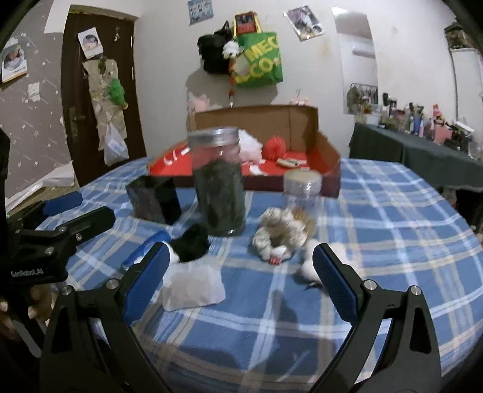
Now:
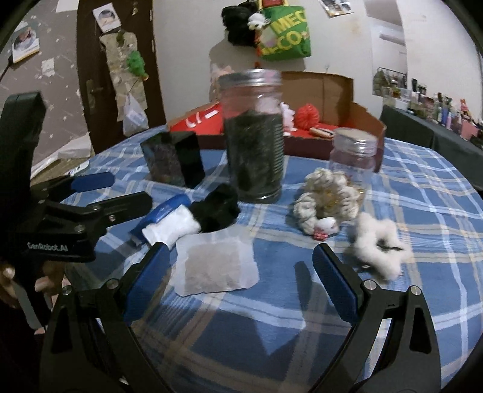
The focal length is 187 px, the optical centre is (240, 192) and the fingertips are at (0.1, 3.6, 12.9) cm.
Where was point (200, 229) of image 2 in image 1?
[179, 260]
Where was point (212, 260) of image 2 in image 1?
[190, 284]
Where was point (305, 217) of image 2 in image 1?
[261, 247]
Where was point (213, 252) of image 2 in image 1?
[190, 277]
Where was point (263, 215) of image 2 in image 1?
[229, 246]
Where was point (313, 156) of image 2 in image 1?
[275, 190]
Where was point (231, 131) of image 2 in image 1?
[198, 180]
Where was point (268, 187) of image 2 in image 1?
[232, 224]
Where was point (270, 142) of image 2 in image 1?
[231, 187]
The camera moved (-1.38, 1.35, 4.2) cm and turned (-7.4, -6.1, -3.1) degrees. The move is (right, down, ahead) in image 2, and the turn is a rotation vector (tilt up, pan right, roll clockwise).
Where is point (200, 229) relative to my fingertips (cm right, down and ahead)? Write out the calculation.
Match in image 1: (179, 260)
Lens distortion: small
Without the rotation = (179, 260) rotated by (7.4, 6.1, 3.1) degrees = (199, 230)
Parallax in x = 199 − 200 = -1 px, too small to triangulate
Depth ≈ 15.8 cm
Right of the camera = (x − centre x) × depth / focal length = (200 − 240) × 15.8 / 187 = -3.4 cm
Down from the camera = (y − centre y) × depth / focal length = (229 − 192) × 15.8 / 187 = 3.1 cm
From the fingertips = (right, down, depth) − fingertips = (-3.4, 3.1, 15.8) − (0.1, 3.6, 12.9) = (-3.5, -0.5, 2.9) cm
Between the fingers? no
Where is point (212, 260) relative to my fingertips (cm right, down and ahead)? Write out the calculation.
Match in image 1: (190, 284)
Lens distortion: too large to triangulate
Depth ≈ 12.8 cm
Right of the camera ≈ -2.0 cm
Down from the camera ≈ 4.9 cm
From the fingertips = (right, down, depth) − fingertips = (-2.0, 4.9, 12.8) − (0.1, 3.6, 12.9) = (-2.1, 1.3, -0.1) cm
Between the fingers? maybe
